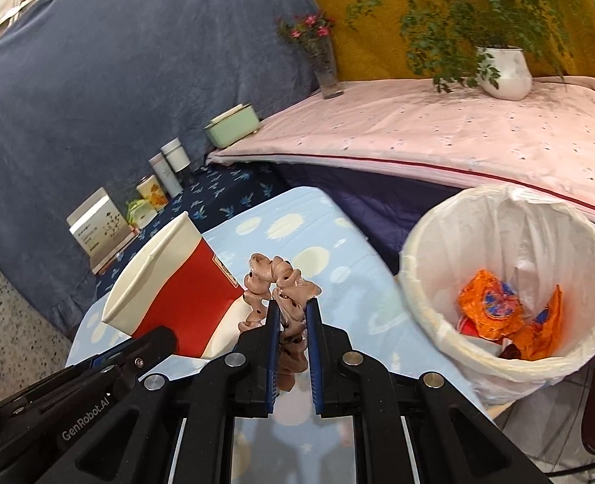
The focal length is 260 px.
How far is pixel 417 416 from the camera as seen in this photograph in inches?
2.41

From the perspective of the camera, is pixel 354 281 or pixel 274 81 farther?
pixel 274 81

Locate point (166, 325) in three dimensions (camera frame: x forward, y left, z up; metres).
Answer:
(0.140, 0.080, -0.050)

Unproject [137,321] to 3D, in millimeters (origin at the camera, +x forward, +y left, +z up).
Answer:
(128, 93, -46)

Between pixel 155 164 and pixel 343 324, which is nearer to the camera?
pixel 343 324

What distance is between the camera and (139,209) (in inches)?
33.33

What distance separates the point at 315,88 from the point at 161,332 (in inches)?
53.22

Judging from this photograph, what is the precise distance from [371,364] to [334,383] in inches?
0.53

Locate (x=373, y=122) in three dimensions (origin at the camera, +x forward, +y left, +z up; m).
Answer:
(0.549, -0.177, 0.278)

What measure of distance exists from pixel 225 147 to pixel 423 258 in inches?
34.07

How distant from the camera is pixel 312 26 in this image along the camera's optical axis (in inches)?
31.32

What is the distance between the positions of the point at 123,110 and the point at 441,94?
1.083m

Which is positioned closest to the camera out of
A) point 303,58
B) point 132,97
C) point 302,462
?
point 302,462

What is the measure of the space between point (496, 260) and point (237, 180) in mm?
730

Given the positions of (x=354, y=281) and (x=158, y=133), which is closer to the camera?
(x=354, y=281)

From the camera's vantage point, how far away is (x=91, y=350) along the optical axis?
0.375m

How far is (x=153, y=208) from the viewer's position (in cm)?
89.0

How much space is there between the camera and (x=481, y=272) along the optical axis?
13.34 inches

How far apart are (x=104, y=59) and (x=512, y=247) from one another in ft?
4.238

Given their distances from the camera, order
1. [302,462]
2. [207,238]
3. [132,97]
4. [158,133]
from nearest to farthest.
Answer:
[302,462] → [207,238] → [132,97] → [158,133]

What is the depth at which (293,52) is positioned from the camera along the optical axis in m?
1.006

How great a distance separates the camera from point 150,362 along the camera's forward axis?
0.114m

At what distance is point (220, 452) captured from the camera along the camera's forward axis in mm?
43
